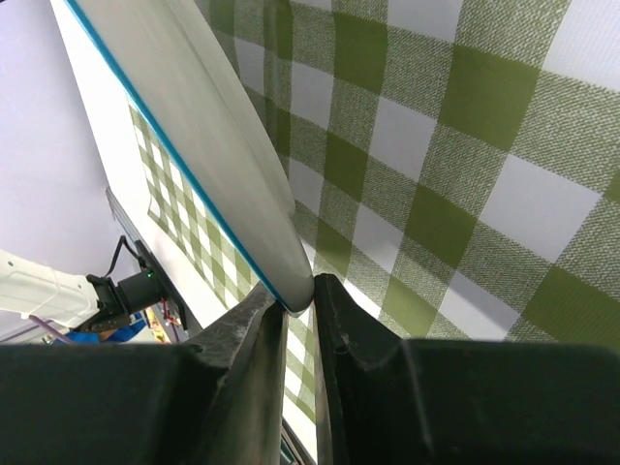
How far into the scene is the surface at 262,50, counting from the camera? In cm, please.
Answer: The surface at 262,50 sits about 18.1cm away.
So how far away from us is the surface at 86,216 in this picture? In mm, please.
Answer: Somewhere near 829mm.
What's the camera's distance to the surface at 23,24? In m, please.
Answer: Close to 0.596m.
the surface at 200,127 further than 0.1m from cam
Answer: no
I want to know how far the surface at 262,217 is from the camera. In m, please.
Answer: Approximately 0.095m.
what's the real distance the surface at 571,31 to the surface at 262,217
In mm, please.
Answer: It's about 83mm.
